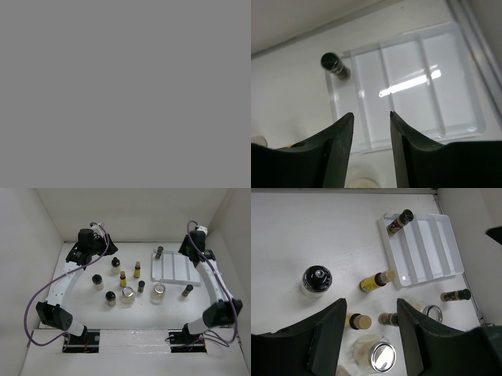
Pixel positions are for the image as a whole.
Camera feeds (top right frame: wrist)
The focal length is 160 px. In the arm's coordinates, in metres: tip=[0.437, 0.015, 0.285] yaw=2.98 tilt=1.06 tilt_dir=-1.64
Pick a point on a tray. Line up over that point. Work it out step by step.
Tray: at (408, 90)
Spot straight below the gripper: (391, 120)
Offset right in the image ~ 0.044 m
Offset up in the image ~ 0.074 m
Image right, in the arm's axes = (cos(yaw), sin(yaw)) = (cos(2.98), sin(2.98)) = (-0.987, 0.161)
Image up, in the arm's axes = (-sin(yaw), cos(yaw)) = (-0.161, -0.987)
Move = offset right * image right + offset up * image up = 0.044 * (-0.987, 0.161) + 0.074 * (-0.161, -0.987) = (-0.055, -0.066) m
New position = tip + move = (0.437, 0.015) + (-0.055, -0.066) = (0.382, -0.051) m
Distance to move = sqrt((-0.055)**2 + (-0.066)**2) = 0.086 m
Lined up before the move (within 0.02 m)? 0.086 >= 0.02, so no
